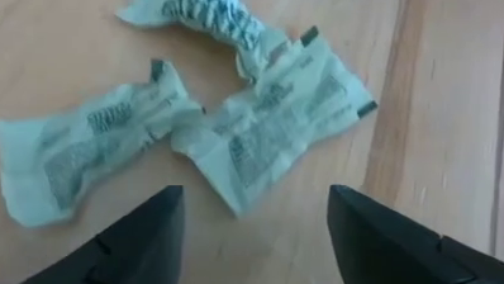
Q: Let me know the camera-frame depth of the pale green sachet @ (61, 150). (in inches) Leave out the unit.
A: 4.3
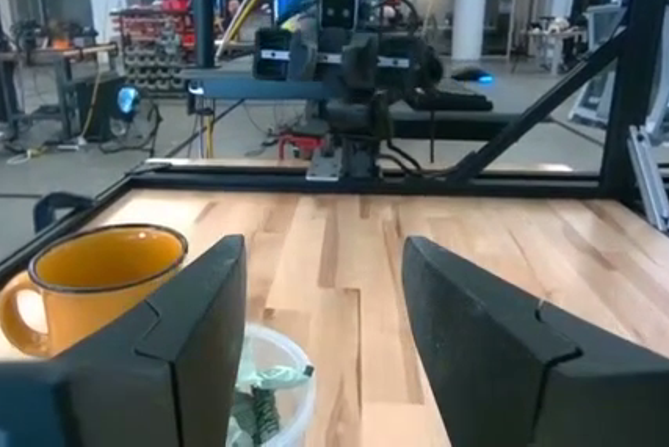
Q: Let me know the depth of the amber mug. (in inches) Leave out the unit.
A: 13.8
